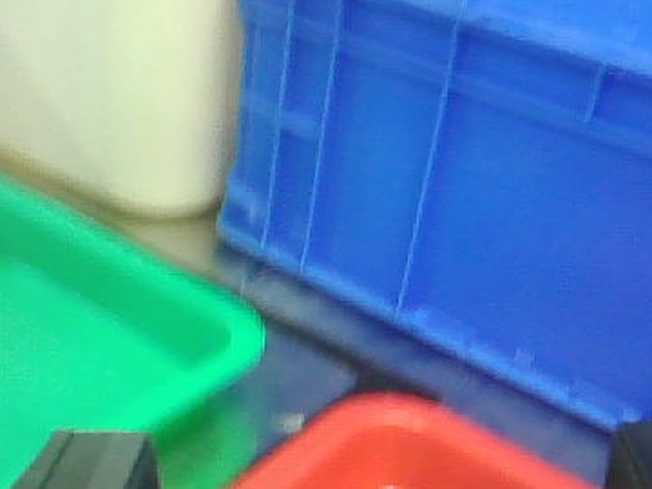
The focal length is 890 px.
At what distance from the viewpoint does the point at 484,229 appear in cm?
42.0

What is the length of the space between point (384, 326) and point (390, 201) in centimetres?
6.8

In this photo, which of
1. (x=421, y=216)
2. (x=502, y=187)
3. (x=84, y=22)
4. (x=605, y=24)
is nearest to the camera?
(x=605, y=24)

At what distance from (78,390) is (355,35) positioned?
206 millimetres

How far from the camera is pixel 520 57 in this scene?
0.38 metres

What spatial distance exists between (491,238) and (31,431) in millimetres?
217

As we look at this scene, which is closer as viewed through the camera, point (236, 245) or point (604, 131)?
point (604, 131)

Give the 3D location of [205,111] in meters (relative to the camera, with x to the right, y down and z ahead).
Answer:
(-0.068, -0.076, 0.516)

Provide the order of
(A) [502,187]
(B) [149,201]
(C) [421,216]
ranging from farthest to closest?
(B) [149,201], (C) [421,216], (A) [502,187]

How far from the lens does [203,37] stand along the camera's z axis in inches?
19.33

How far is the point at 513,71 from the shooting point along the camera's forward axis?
1.267 ft

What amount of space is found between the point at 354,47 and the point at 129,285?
0.16m

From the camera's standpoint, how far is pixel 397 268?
45.9cm

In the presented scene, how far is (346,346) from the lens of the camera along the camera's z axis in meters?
0.45

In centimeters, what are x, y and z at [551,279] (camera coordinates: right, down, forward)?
(10.4, 1.6, 40.7)

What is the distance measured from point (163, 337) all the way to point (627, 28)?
0.796ft

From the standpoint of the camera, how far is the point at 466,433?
344 mm

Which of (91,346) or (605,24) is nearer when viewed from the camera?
(605,24)

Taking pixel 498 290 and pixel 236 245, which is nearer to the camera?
pixel 498 290

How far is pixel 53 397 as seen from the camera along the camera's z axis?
381mm

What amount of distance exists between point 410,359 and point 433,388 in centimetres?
2.5

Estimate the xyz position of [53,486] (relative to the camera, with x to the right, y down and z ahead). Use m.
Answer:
(-0.030, 0.027, 0.103)

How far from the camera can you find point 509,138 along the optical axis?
1.306 feet
